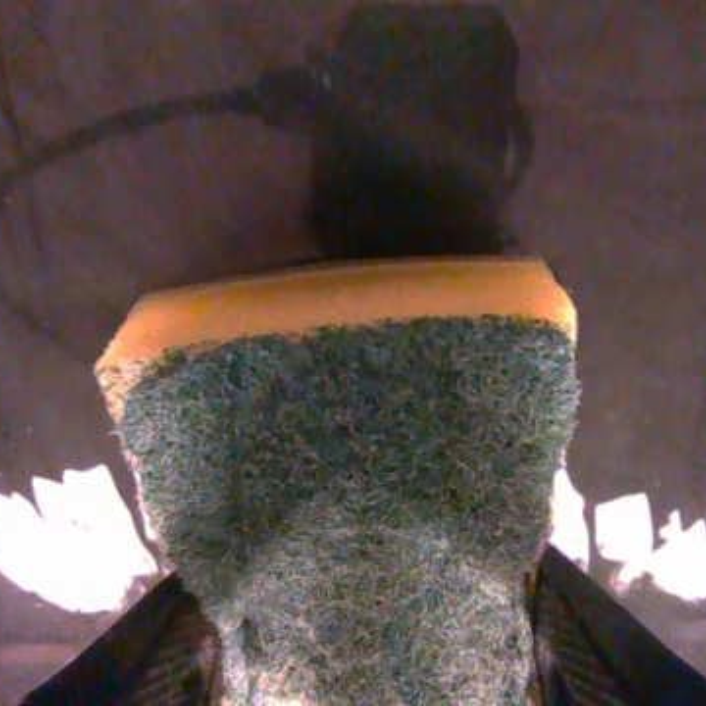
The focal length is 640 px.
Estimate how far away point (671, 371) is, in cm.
9.5
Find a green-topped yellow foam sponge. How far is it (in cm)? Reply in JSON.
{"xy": [342, 399], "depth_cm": 7.0}
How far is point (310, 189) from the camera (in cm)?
8.7
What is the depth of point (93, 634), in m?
0.115
